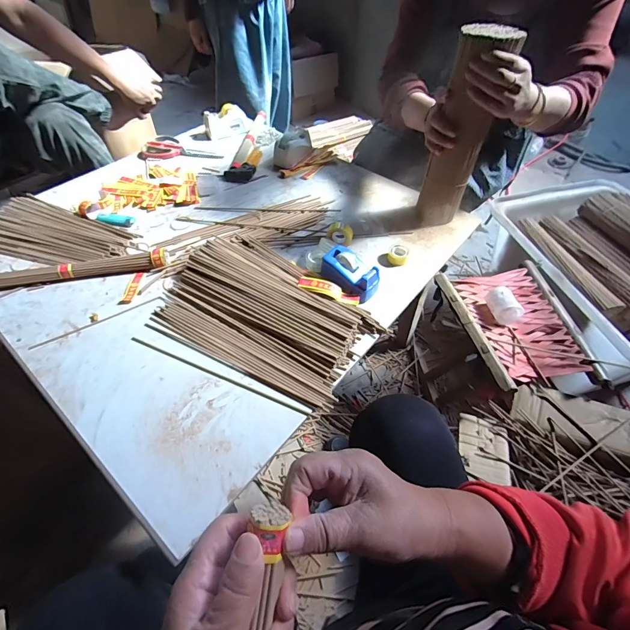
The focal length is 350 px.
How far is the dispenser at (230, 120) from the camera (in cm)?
93.3
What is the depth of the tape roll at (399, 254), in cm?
66.4
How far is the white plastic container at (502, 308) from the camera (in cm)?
74.0
